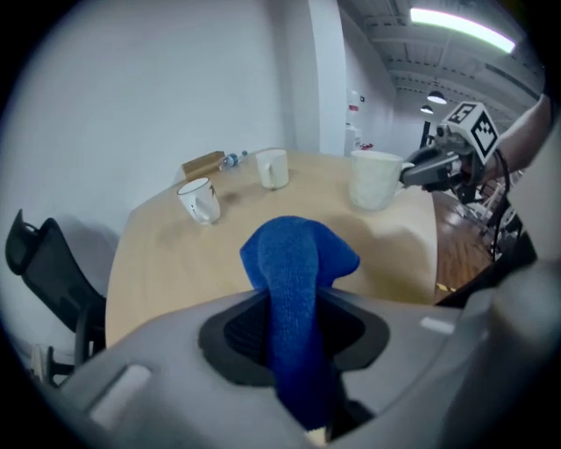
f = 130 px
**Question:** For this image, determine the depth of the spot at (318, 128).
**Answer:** Approx. 864 mm

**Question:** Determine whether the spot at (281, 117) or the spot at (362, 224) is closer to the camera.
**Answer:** The spot at (362, 224)

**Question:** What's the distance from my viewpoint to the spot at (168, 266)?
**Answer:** Approx. 205 mm

